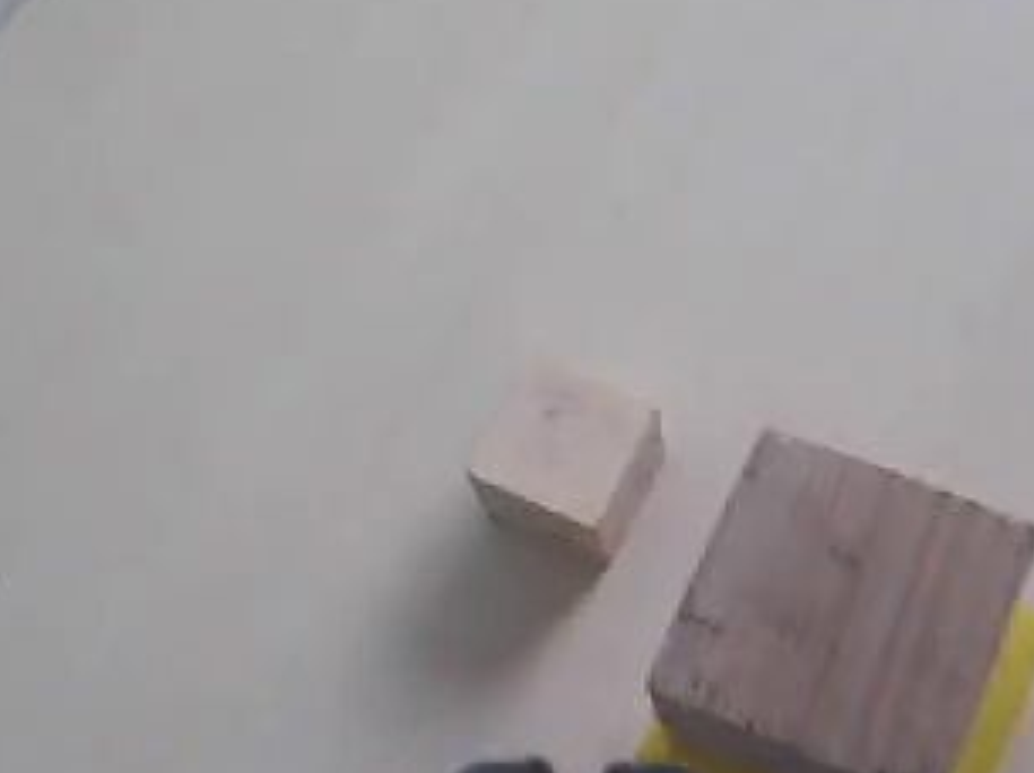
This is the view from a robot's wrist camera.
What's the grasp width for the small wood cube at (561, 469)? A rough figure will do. ~5 centimeters
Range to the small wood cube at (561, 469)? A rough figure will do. ~44 centimeters
